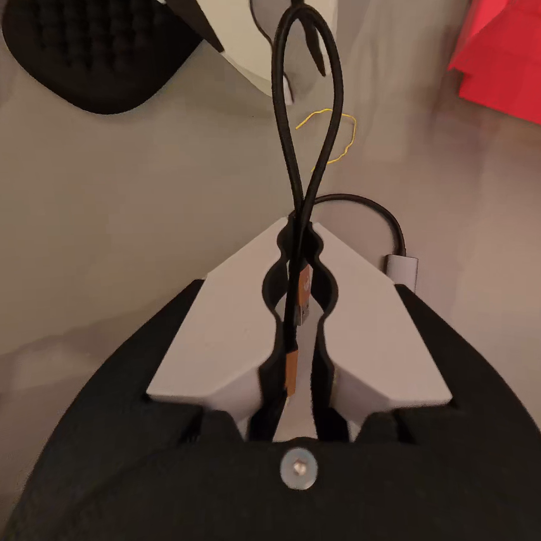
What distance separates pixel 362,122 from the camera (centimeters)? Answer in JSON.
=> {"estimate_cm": 21.9}
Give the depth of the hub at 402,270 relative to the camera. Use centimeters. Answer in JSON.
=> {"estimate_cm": 19.9}
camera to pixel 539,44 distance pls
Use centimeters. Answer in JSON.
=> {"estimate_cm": 14.7}
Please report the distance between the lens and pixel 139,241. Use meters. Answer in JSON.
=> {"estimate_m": 0.228}
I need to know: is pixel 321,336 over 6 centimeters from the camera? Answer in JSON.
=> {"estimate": true}
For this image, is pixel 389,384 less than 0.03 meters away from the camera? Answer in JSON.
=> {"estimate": false}
